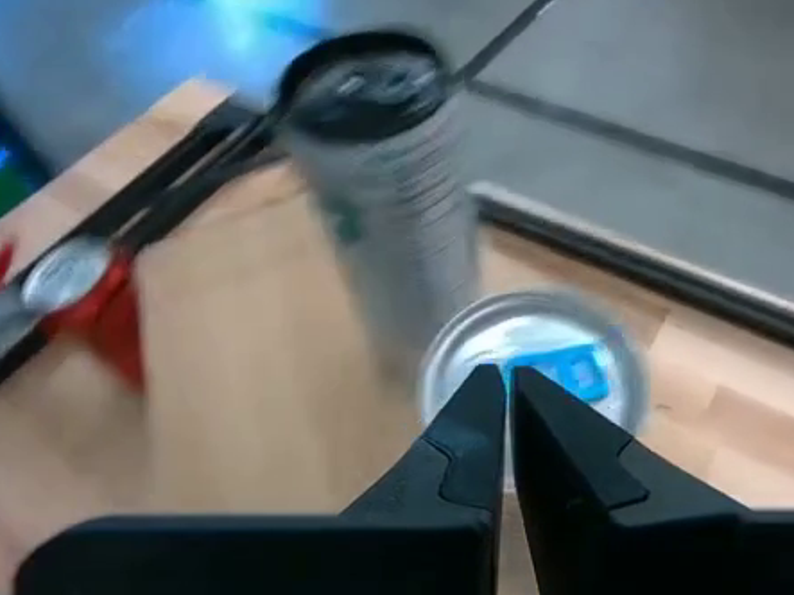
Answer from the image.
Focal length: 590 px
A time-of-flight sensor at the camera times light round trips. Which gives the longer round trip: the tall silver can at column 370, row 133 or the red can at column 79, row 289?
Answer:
the red can
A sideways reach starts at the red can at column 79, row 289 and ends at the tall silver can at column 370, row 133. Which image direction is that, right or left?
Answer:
right
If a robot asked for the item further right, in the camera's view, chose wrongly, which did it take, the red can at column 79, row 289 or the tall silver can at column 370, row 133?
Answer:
the red can
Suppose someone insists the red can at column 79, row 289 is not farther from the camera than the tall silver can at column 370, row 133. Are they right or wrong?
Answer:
wrong
